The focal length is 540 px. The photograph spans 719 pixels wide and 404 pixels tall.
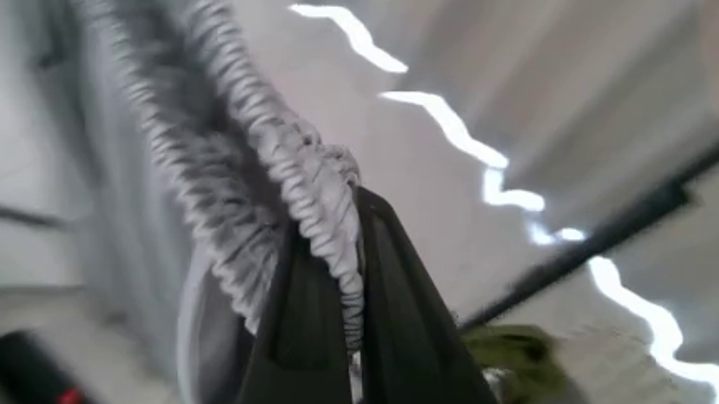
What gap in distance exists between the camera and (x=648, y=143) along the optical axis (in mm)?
1262

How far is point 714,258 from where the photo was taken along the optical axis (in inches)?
51.79

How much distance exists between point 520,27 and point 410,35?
32.8 cm

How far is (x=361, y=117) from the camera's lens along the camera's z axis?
1549mm

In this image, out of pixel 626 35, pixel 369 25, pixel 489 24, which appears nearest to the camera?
pixel 626 35

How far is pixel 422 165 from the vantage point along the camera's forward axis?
153.0 centimetres

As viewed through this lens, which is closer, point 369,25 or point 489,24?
point 489,24

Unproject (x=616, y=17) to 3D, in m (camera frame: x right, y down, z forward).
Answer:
(0.534, -0.386, 1.197)

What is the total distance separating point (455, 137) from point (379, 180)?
0.310 meters

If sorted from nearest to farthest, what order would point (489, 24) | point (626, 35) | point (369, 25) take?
point (626, 35)
point (489, 24)
point (369, 25)

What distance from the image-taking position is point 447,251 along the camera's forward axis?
55.53 inches

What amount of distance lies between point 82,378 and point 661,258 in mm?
1333

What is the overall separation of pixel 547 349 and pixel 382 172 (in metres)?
0.850

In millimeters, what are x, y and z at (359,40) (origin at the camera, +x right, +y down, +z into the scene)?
(-4, -500, 1691)

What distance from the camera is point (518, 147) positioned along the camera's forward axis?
1.514 meters

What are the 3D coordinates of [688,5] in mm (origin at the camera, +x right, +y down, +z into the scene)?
(620, -372, 1100)

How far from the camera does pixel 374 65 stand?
1.670 meters

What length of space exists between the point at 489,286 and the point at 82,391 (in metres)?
0.994

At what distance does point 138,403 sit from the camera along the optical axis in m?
0.726

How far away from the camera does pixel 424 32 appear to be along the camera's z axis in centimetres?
152.2

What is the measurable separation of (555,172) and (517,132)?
0.475 ft

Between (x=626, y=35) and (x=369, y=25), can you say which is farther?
(x=369, y=25)

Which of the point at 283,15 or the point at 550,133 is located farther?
the point at 283,15
